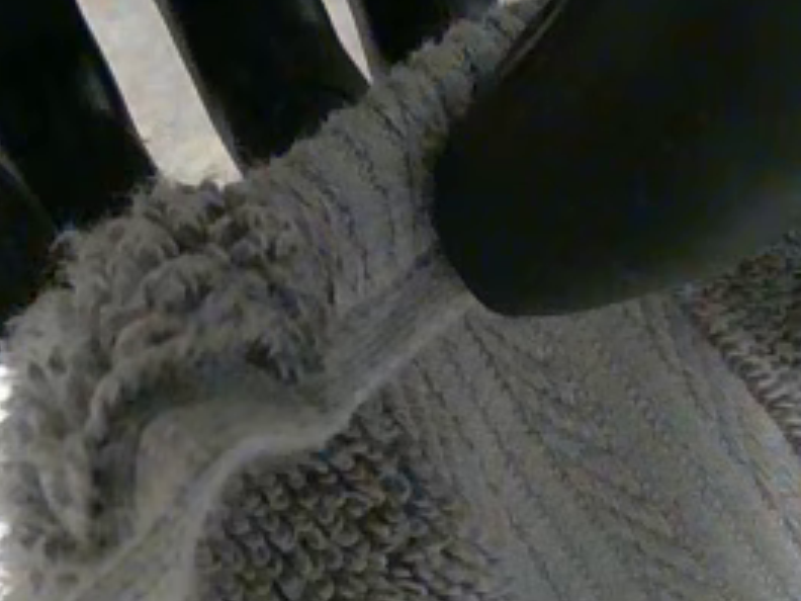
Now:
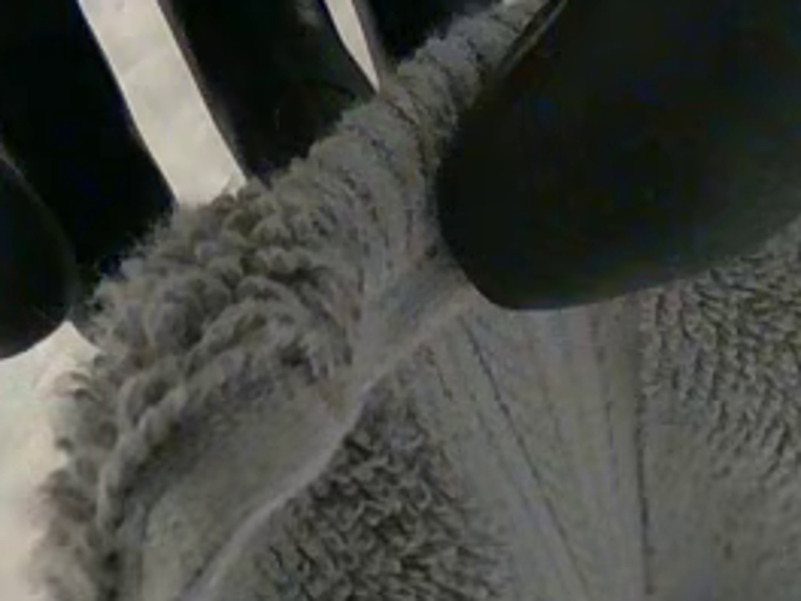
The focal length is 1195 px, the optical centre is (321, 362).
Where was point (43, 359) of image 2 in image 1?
out of view
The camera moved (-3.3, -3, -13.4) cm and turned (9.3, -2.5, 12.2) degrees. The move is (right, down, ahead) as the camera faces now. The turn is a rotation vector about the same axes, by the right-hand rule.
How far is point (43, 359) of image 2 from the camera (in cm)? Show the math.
Match in image 1: out of view, so can't triangulate
Estimated depth: about 70.5 cm
